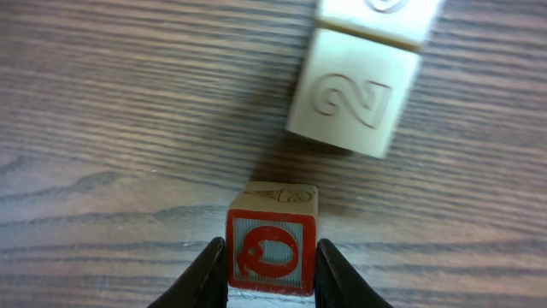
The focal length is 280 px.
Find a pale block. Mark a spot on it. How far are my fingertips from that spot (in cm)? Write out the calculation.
Where the fingertips would meet: pixel (270, 254), depth ≈ 9.5 cm
Pale block: pixel (396, 20), depth ≈ 7.3 cm
Ahead = object depth - fingertip depth = 7.3 - 9.5 = -2.2 cm
Right of the fingertips ≈ 3.3 cm
Down from the fingertips ≈ -7.0 cm
Straight-line distance = sqrt(ahead^2 + right^2 + down^2) = sqrt((-2.2)^2 + 3.3^2 + (-7.0)^2) = 8.0 cm
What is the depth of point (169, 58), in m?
0.113
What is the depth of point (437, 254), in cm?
11.5
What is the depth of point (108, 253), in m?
0.136
